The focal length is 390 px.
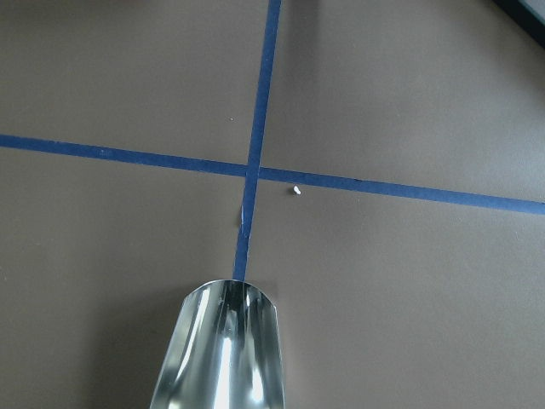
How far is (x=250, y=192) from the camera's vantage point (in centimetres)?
32.7

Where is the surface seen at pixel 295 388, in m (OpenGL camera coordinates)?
(0.018, -0.151, -0.321)

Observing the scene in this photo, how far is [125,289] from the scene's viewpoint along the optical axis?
31.9cm

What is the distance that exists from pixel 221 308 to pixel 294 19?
0.247 metres

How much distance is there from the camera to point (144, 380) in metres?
0.316

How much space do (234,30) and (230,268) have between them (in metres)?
0.200

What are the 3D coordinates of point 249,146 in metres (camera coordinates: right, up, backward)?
(-0.020, 0.048, -0.328)

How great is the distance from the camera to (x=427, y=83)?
33.6 centimetres

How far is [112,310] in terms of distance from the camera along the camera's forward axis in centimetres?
31.8

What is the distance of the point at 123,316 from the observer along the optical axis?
318 mm

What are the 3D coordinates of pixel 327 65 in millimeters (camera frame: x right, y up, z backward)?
(46, 117, -334)

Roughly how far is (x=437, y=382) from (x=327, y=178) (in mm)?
191

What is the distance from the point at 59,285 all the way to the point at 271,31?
272 mm

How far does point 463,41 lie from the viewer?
0.339m

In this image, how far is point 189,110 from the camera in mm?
328

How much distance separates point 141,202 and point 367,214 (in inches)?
7.36

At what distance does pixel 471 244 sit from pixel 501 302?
5.5 centimetres

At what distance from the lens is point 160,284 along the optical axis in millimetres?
321
